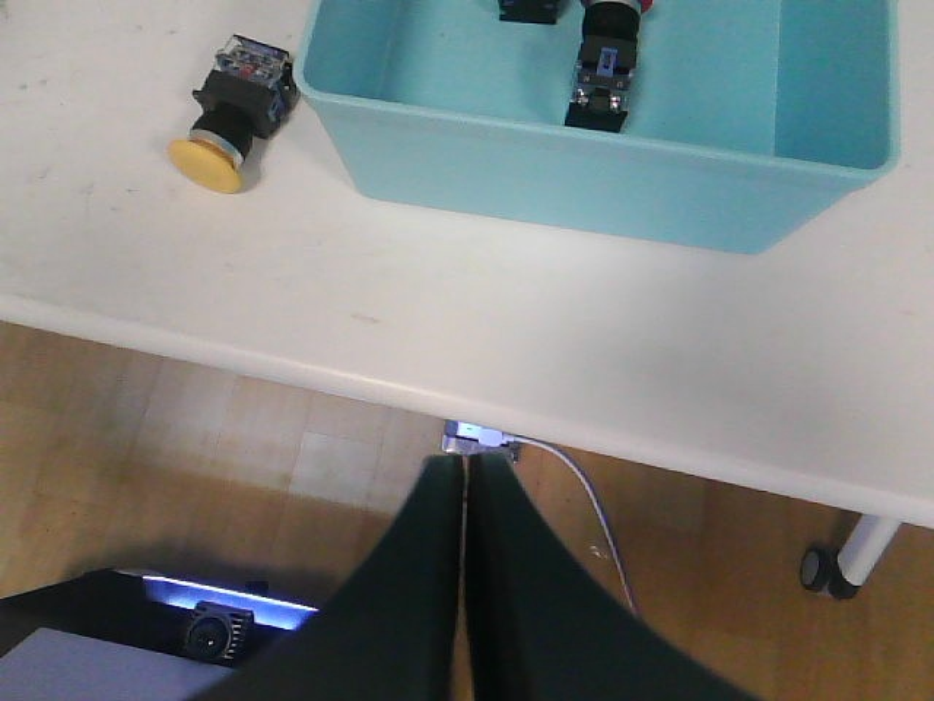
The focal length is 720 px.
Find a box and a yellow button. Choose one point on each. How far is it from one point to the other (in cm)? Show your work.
Box: at (763, 117), depth ≈ 39.2 cm
Yellow button: at (202, 161), depth ≈ 36.2 cm
Gap in the image plane ≈ 29.5 cm
Depth gap = 39.2 − 36.2 = 3.0 cm
Distance = √(gap in the image plane² + depth gap²) = √(29.5² + 3.0²) = 29.7 cm
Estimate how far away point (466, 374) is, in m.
0.36
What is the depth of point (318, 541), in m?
1.12
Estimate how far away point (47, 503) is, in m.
1.12
